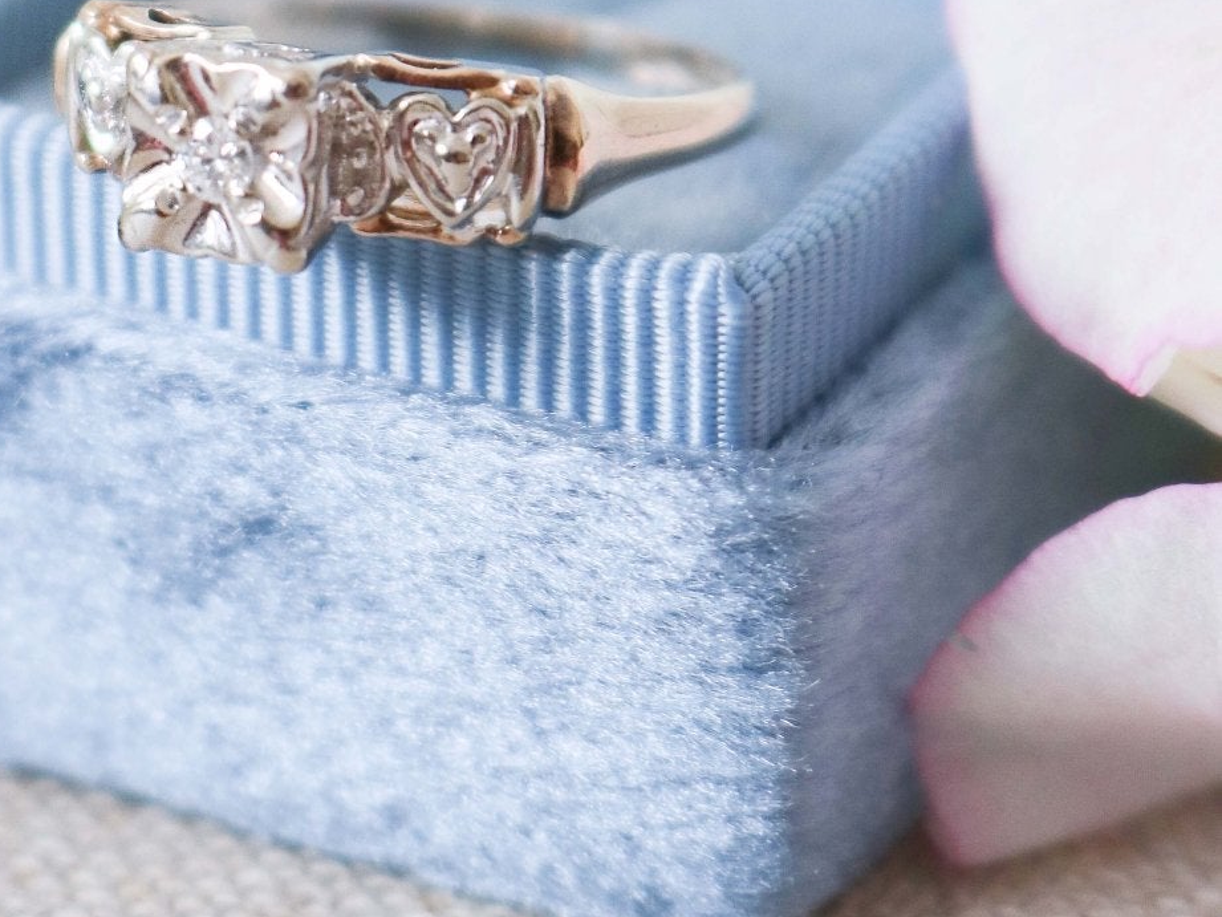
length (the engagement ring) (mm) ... 20
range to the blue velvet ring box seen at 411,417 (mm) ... 129
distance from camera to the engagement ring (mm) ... 126
